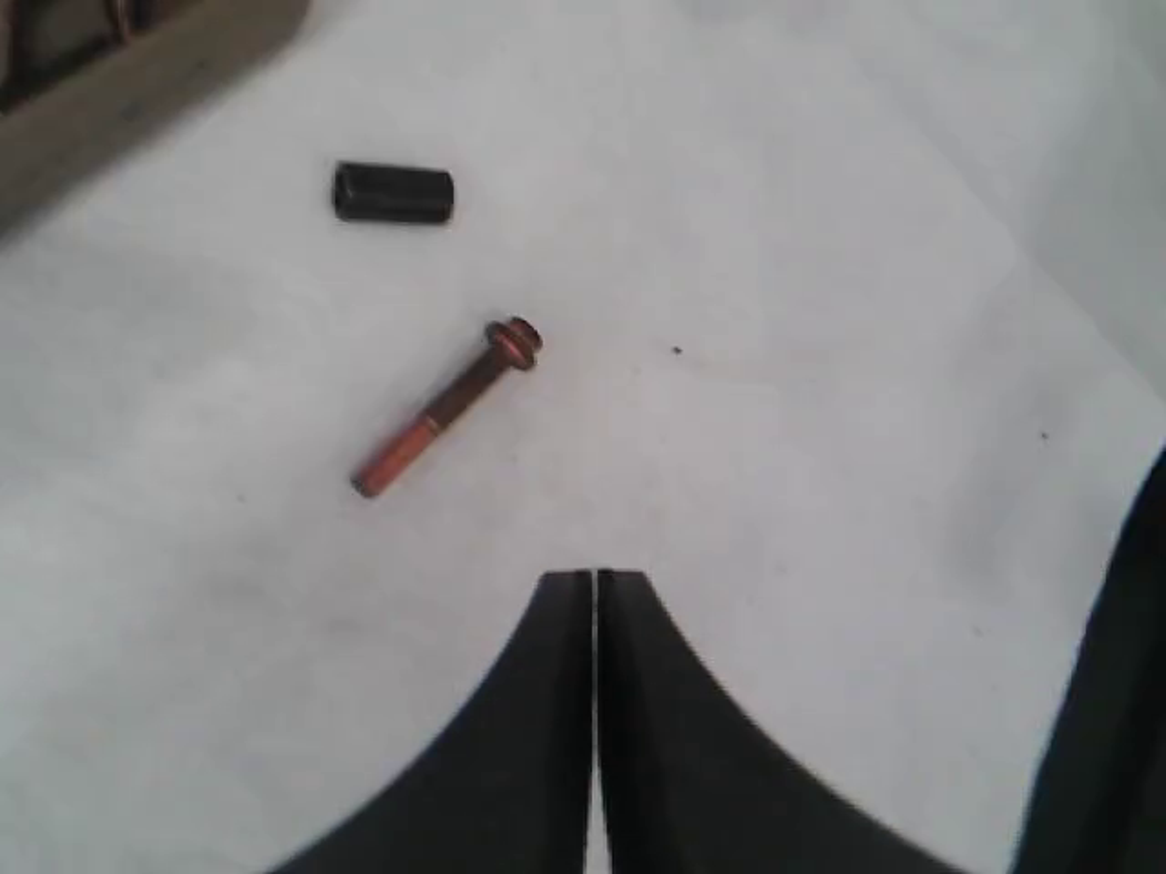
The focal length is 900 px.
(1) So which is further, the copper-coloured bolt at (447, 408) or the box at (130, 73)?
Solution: copper-coloured bolt
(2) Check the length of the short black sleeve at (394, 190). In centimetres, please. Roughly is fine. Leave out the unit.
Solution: 4
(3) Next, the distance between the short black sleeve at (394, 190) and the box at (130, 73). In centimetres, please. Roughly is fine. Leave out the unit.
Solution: 9
